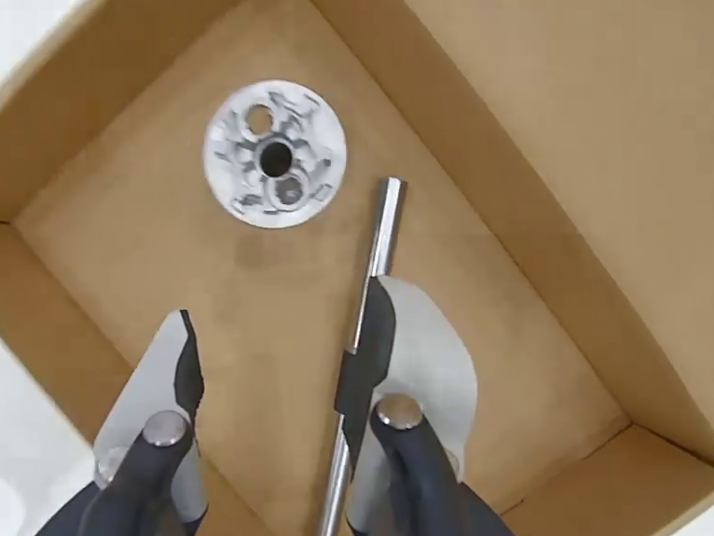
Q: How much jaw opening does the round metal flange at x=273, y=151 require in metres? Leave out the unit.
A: 0.058
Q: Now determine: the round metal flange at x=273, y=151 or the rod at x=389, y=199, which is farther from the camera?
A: rod
